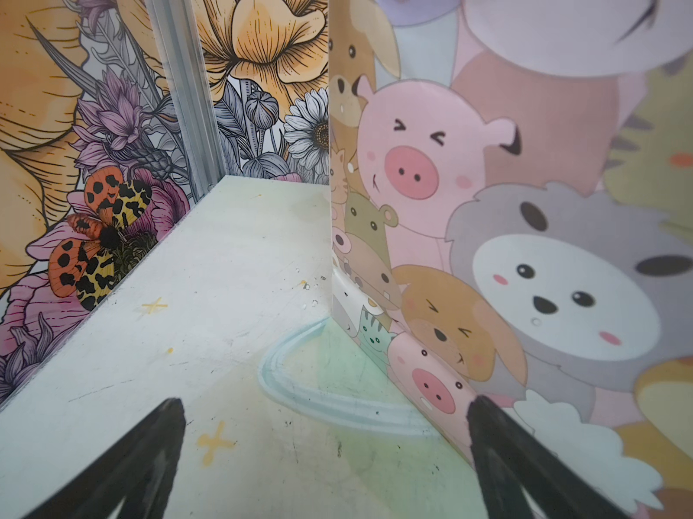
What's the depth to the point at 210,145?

17.5 inches

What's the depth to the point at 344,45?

4.6 inches

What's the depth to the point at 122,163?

12.4 inches

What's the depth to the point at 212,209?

14.6 inches

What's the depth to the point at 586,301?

3.7 inches

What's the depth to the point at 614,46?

2.6 inches

